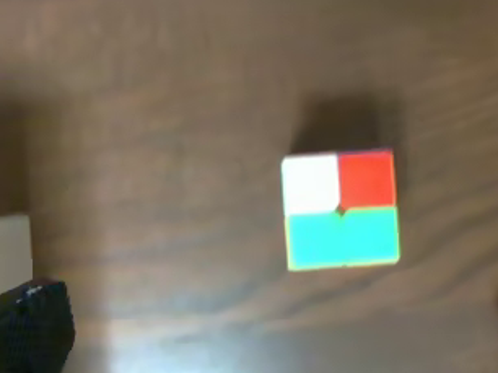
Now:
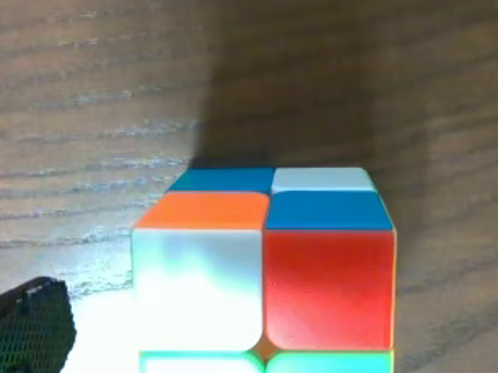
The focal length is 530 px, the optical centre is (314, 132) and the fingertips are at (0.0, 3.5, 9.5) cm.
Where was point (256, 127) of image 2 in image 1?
[321, 138]
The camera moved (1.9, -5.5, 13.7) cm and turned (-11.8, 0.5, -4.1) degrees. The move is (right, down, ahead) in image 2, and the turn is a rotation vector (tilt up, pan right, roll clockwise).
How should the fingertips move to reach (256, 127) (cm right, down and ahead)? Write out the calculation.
In image 1: (321, 138)
Lens distortion: small
With the camera's turn undone = (321, 138) rotated by (11.8, -0.5, 4.1) degrees = (320, 28)
Shift in y = 28 − 127 = -99 px
Pixels from centre = 28 − 132 = -104 px
Depth = (focal length × move down − pixels from centre × move ahead) / shift = (530 × (-5.5) − (-104) × 13.7) / (-99) = (-2915 − (-1424.8)) / (-99) = -1490.2 / (-99) = 15.1 cm
Right of the camera = (x − centre x) × depth / focal length = (256 − 314) × 15.1 / 530 = -1.7 cm
Down from the camera = (y − centre y) × depth / focal length = (127 − 132) × 15.1 / 530 = -0.1 cm
From the fingertips = (right, down, depth) − fingertips = (-1.7, -0.1, 15.1) − (0.0, 3.5, 9.5) = (-1.7, -3.6, 5.6) cm
Would the fingertips close on that exact spot? no
